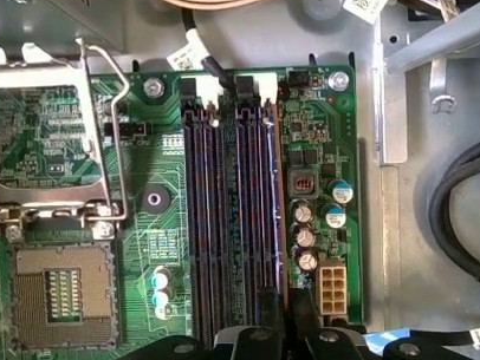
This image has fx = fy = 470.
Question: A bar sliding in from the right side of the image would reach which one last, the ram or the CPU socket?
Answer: the CPU socket

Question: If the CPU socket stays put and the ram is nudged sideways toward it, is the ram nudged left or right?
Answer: left

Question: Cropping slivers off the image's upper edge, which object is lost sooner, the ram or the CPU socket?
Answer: the ram

